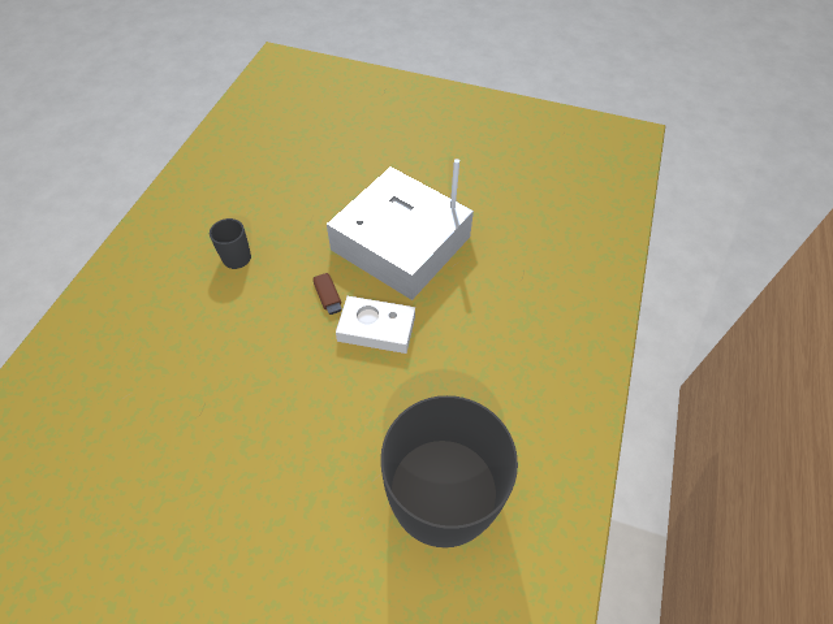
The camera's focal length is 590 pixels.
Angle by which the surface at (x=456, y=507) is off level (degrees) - 0°
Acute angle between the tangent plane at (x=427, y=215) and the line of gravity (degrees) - 90°
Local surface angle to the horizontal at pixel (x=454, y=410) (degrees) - 89°
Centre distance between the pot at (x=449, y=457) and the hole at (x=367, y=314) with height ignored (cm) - 18.7 cm
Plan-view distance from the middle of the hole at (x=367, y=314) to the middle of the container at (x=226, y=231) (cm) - 17.2 cm
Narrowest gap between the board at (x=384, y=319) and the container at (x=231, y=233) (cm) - 12.5 cm
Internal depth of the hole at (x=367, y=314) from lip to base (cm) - 0.7 cm
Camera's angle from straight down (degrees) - 34°
